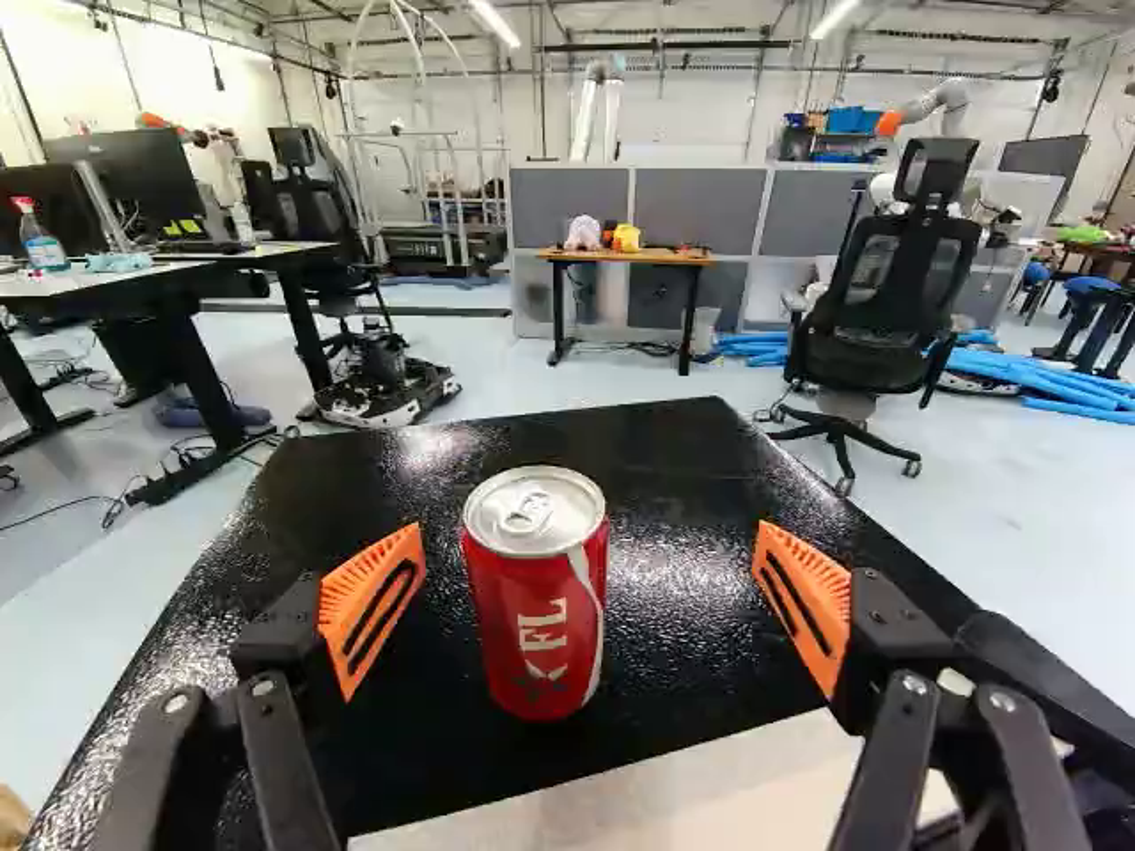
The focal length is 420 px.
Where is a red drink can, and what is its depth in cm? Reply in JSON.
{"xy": [536, 593], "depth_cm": 15.4}
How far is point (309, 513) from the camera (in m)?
0.323
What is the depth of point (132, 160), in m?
1.475
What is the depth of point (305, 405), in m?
2.308
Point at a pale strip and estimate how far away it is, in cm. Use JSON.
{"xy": [658, 788], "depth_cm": 17.3}
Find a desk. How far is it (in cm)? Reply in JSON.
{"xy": [160, 284], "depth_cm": 124.5}
